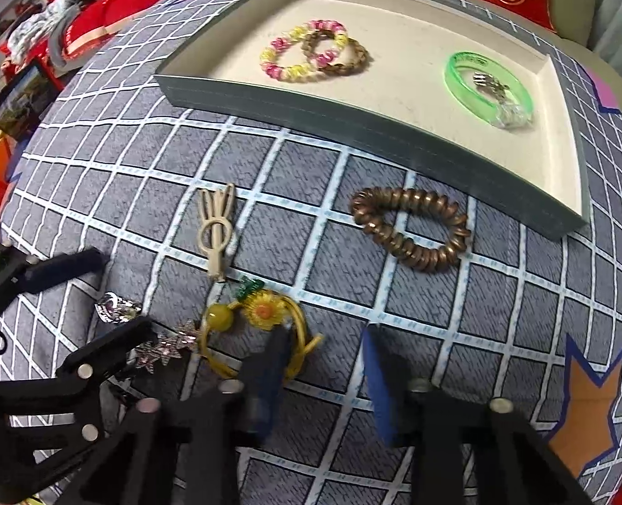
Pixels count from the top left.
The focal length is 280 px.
Let me know the depth of the beige hair clip at [216, 228].
Answer:
141 millimeters
Work out how far the grey tray at [377, 128] is from the camera's viewpoint.
Answer:
128 millimeters
Could you estimate how far the pink crystal clip at [167, 347] is from the camera?
Answer:
122 millimeters
Tell me how much more distant point [267, 282] is than point [406, 441].
Answer:
73 millimeters
Checking: how far is point [477, 395] from the pink crystal clip at [167, 347]?
Answer:
161 millimeters
Give the depth of point [455, 375] relative to the camera.
Answer:
116 millimeters
Given point [477, 395] and point [171, 188], return the one farther from the camera.
Answer:
Point [171, 188]
How much is the distance from the grey tray at [377, 128] to the beige hair clip at [216, 228]?
Answer:
97 millimeters
